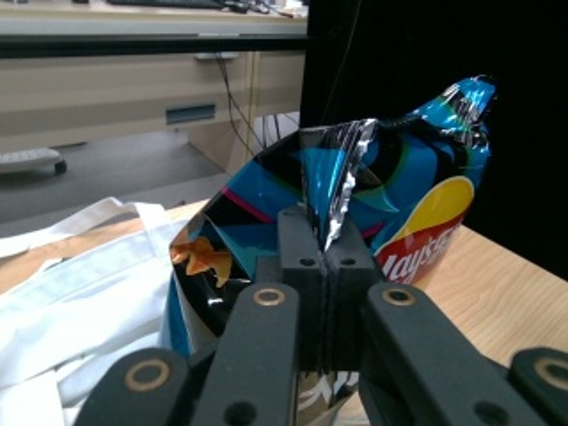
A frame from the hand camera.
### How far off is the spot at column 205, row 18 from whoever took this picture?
1.29m

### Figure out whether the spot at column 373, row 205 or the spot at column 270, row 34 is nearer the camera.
the spot at column 373, row 205

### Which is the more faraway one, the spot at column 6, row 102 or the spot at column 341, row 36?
the spot at column 341, row 36

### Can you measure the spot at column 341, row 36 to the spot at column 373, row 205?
1.38m

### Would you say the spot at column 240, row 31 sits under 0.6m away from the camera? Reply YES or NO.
NO

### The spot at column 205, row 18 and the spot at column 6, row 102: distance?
0.67m

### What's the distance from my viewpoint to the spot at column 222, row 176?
1.82m

